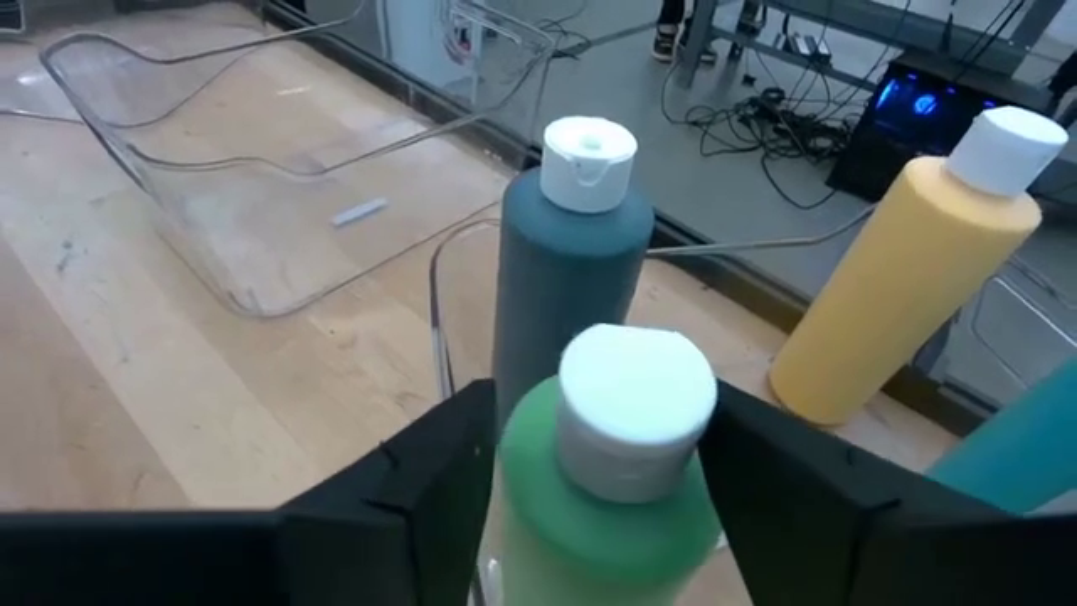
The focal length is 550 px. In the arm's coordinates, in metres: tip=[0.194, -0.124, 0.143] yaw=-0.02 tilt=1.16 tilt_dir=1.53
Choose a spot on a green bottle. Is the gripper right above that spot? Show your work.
Green bottle: at (626, 480)
Where the gripper would land: (594, 398)
Gap right in the image ≈ 0.003 m
Gap up in the image ≈ -0.021 m
Image right, in the arm's axes = (cos(yaw), sin(yaw)) = (cos(-0.02), sin(-0.02)) = (1.000, -0.020)
Image up, in the arm's axes = (-sin(yaw), cos(yaw)) = (0.020, 1.000)
Move = gap right × image right + gap up × image up = 0.003 × (1.000, -0.020) + (-0.021) × (0.020, 1.000) = (0.003, -0.021) m
Target = tip + move = (0.194, -0.124) + (0.003, -0.021) = (0.197, -0.145) m
Distance to move = √(0.003² + (-0.021)²) = 0.021 m
Lined up (within 0.02 m)? 0.021 ≥ 0.02, so no
